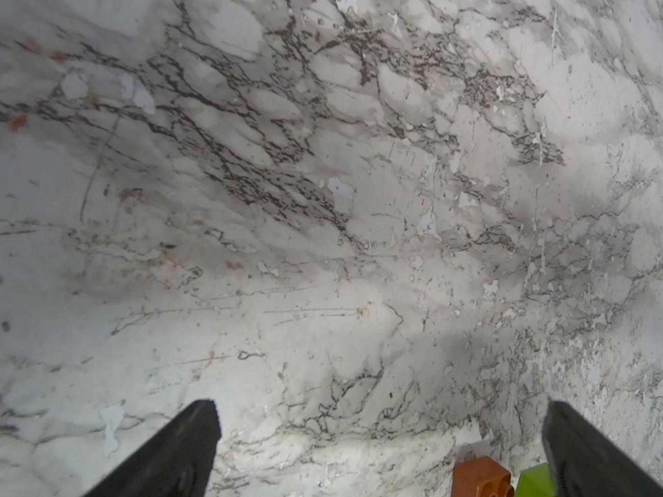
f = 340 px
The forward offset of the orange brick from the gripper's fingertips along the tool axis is 5.0 centimetres.
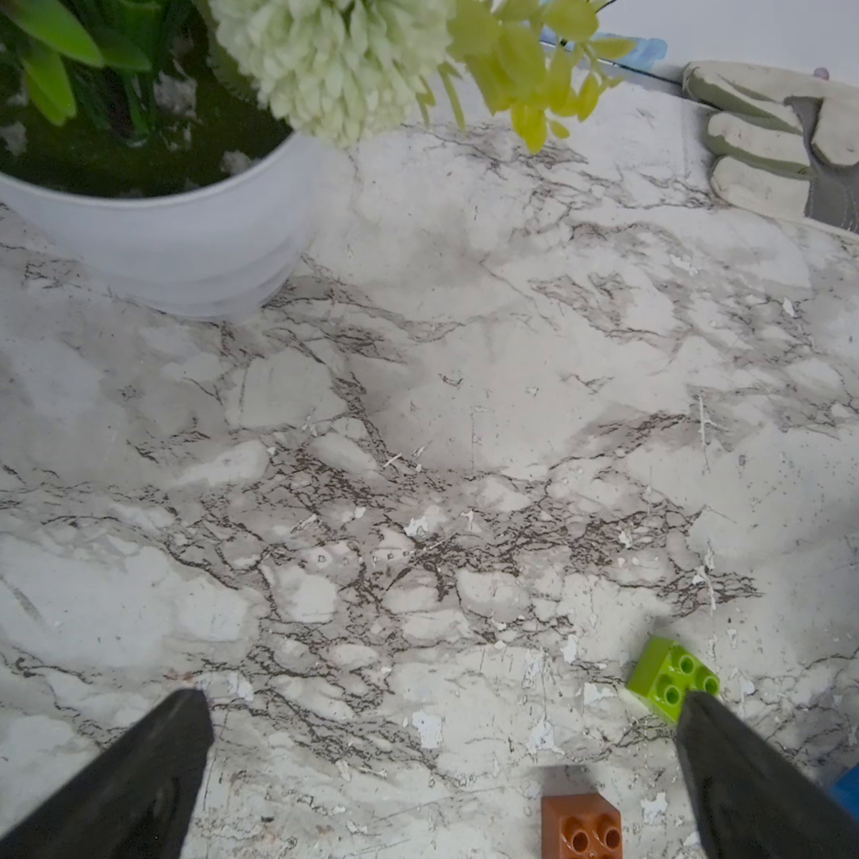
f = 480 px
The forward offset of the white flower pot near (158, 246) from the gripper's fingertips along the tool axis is 9.9 centimetres.
